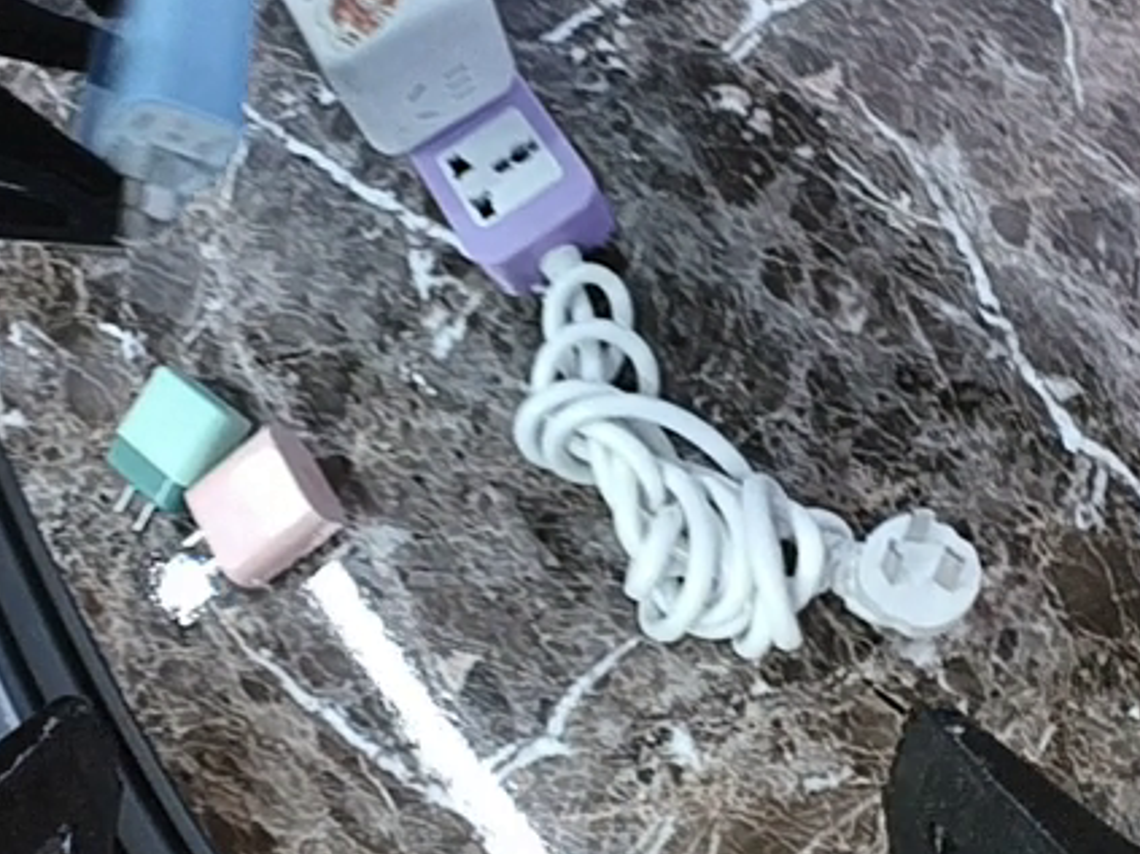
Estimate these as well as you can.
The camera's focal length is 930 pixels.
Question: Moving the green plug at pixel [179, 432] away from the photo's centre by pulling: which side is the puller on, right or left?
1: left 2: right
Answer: 1

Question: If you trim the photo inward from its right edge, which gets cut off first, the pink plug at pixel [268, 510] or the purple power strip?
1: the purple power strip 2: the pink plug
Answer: 1

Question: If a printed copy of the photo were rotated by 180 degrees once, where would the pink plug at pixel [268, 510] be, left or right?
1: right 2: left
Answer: 1

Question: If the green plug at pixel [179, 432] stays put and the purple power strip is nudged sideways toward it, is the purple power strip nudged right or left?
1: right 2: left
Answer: 2

